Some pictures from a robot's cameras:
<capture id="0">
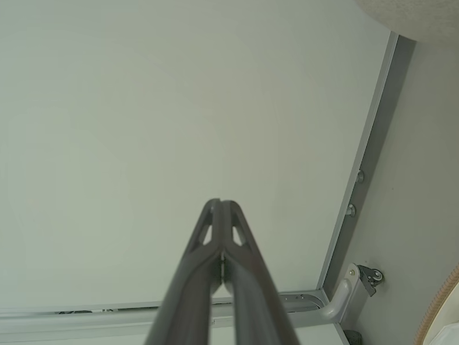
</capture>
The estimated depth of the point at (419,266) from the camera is 62 cm.
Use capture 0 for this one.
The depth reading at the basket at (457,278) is 37 cm.
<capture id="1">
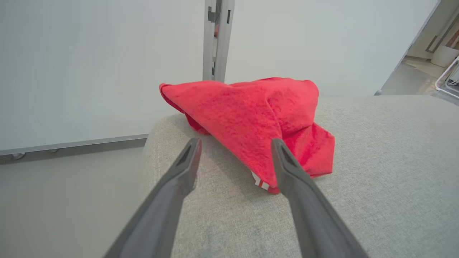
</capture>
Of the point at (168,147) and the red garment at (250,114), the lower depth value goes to the red garment at (250,114).
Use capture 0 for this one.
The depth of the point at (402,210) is 67 cm.
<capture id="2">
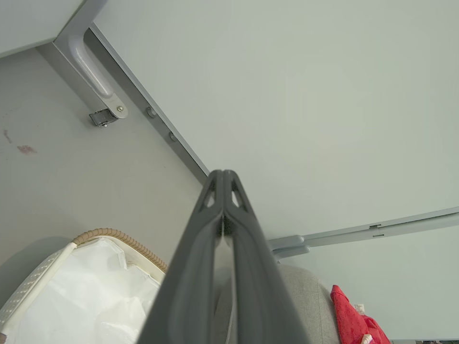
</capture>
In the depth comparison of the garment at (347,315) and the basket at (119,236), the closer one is the basket.
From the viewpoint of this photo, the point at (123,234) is 37 cm away.
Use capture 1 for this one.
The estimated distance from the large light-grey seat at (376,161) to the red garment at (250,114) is 23 cm.
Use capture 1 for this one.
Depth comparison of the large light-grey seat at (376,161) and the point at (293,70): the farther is the point at (293,70).
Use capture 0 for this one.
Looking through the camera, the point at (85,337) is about 72 cm away.
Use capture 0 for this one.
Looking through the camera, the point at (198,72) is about 58 cm away.
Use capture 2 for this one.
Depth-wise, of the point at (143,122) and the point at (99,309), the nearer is the point at (99,309).
